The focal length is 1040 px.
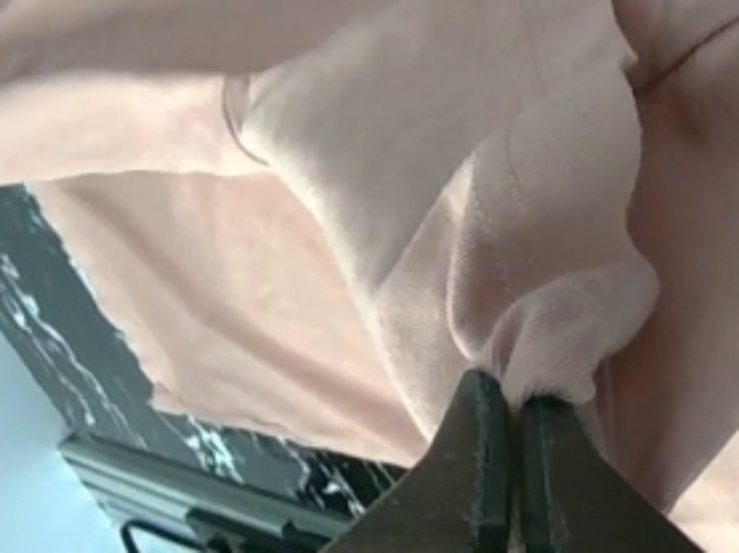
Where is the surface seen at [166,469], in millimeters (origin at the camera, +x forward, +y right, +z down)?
(851, -156, 151)

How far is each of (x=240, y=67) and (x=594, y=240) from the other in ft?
0.786

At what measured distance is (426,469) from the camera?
4.19 inches

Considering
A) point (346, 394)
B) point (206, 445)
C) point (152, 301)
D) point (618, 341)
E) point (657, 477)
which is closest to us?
point (618, 341)

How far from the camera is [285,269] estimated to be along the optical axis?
0.514 meters

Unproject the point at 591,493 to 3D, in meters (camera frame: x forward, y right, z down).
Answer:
(0.096, 0.021, 0.020)

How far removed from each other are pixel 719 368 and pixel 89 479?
0.902m

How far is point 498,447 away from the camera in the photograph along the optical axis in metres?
0.113

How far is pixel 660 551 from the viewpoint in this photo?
3.23 inches

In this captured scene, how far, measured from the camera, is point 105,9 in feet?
1.386

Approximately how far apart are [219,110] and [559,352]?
0.274 meters

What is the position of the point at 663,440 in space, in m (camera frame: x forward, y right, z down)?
(0.167, 0.048, 0.027)

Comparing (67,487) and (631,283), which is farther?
(67,487)

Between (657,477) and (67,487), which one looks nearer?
(657,477)

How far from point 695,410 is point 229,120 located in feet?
0.824

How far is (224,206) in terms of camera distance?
0.511 m

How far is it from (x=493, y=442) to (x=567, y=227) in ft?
0.181

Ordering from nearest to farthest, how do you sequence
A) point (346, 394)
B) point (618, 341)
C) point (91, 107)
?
point (618, 341) < point (91, 107) < point (346, 394)

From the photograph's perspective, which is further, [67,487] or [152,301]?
[67,487]

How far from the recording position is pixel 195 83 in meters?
0.391

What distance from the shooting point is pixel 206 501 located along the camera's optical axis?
0.823m

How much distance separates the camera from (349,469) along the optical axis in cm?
61.7

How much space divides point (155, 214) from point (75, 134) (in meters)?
0.117
